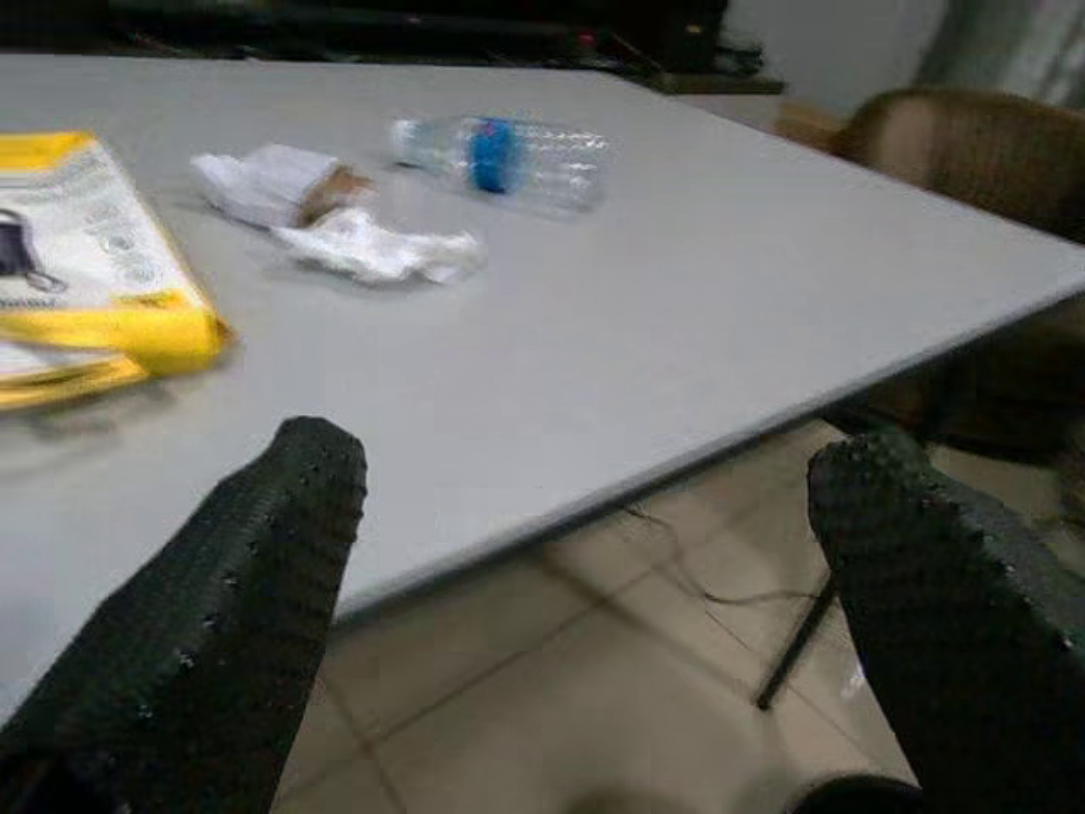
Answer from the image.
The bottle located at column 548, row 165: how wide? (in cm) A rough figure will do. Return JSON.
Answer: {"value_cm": 5}
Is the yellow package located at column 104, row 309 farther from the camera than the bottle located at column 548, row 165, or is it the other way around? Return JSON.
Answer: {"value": "bottle"}
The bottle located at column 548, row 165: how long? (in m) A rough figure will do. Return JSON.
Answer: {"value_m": 0.15}
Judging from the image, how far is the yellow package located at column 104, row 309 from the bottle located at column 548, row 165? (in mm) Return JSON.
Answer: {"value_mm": 303}
